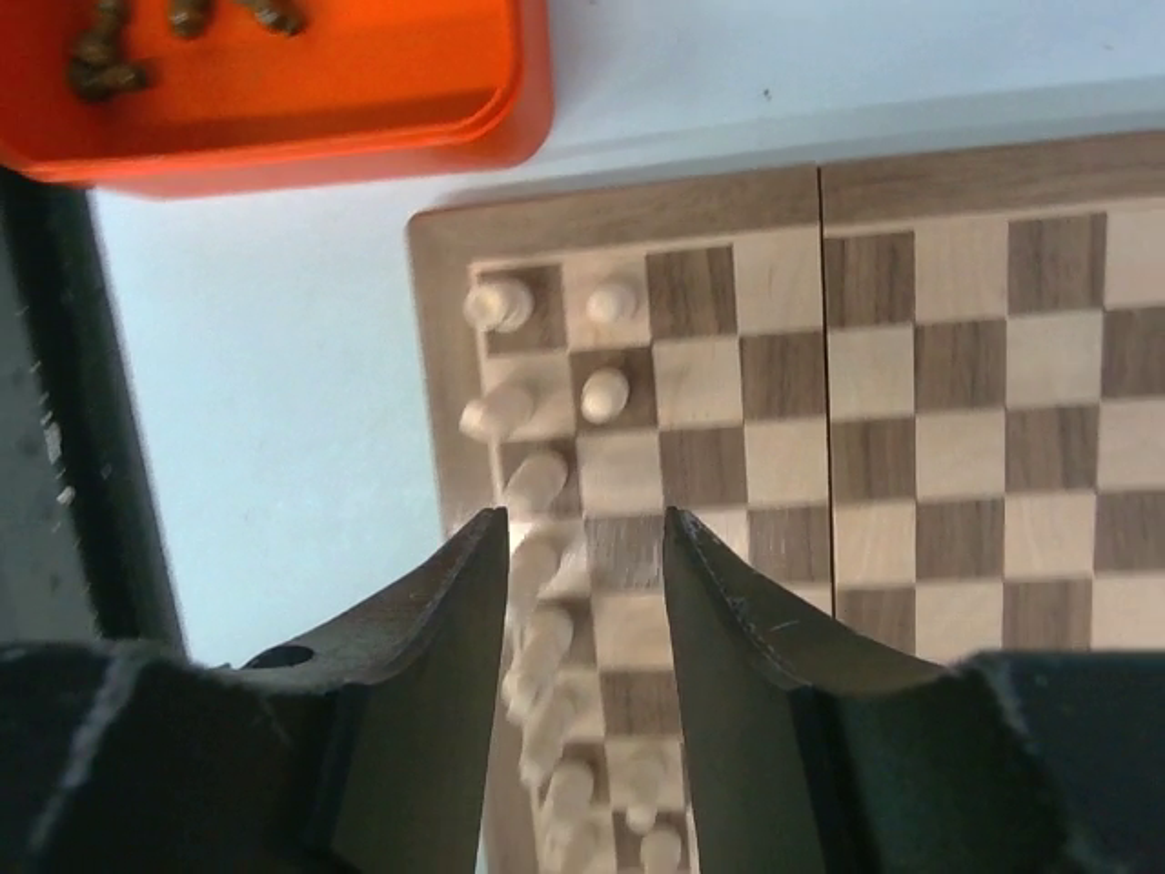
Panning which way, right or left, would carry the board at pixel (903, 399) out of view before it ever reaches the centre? Left
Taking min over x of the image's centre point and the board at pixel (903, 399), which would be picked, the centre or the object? The centre
